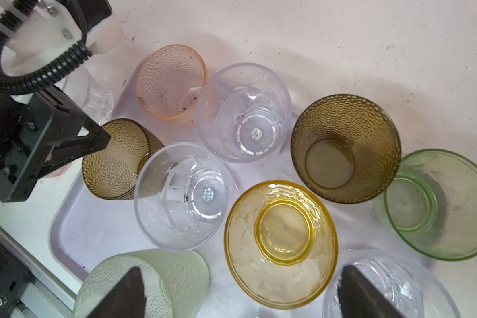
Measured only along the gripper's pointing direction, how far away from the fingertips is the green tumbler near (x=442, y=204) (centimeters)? 12.8 centimeters
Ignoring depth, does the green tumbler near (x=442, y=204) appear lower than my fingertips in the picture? no
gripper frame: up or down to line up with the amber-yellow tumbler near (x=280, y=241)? down
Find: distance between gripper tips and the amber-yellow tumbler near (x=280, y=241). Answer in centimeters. 19.9 centimeters
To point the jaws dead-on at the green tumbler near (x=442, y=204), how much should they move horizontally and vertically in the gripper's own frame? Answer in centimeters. 19.1 centimeters right / 8.3 centimeters down
